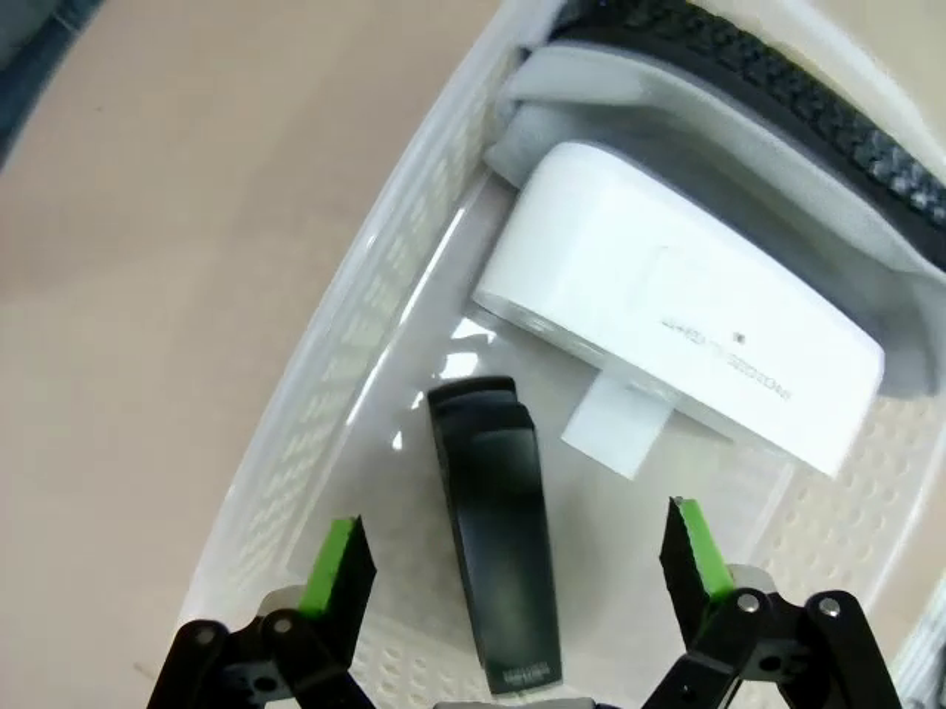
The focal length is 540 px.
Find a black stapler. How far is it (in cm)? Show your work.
Location: (498, 554)
Opposite edges: (454, 543), (547, 525)
Size in the image = sqrt((547 - 454)^2 + (543 - 525)^2) = 95 px
True size: about 3.1 cm
Depth = focal length * true size / size in the image = 540 * 3.1 / 95 = 17.6 cm
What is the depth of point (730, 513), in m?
0.214
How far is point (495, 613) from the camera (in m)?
0.168
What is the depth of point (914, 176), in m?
0.106
